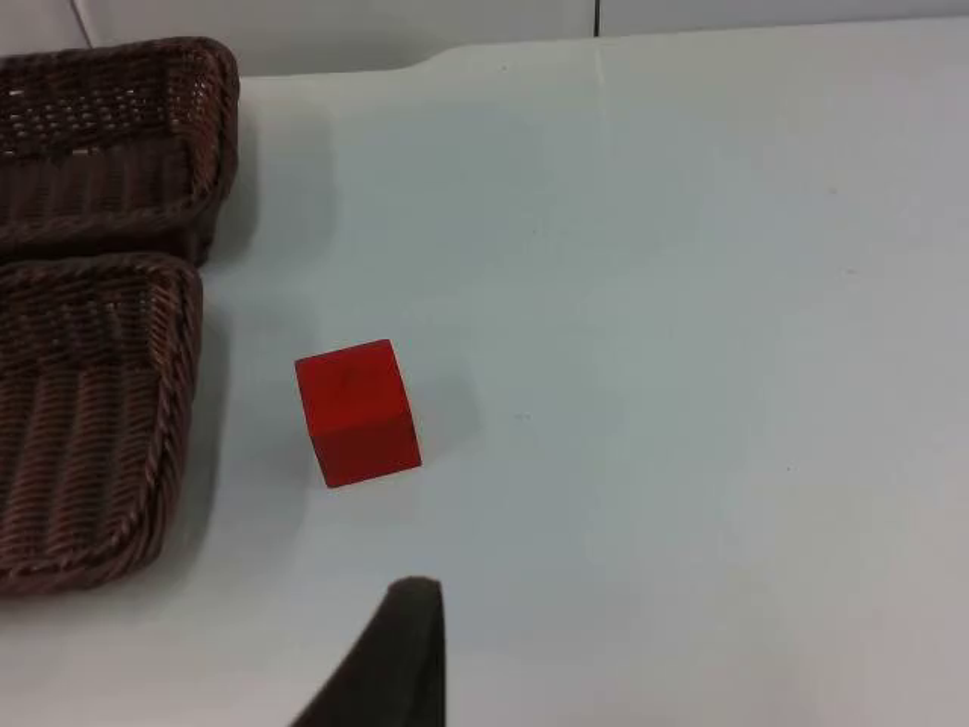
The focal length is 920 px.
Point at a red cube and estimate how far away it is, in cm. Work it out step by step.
Pixel: (352, 386)
Opposite edges: (342, 350), (373, 475)
Apparent span = √((373 − 342)² + (475 − 350)²) = 129 px
Real span ≈ 6.4 cm
Distance = focal length × real span ÷ apparent span = 920 × 6.4 ÷ 129 = 45.6 cm
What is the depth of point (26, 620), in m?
0.429
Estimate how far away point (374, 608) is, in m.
0.422
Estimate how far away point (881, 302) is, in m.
0.526
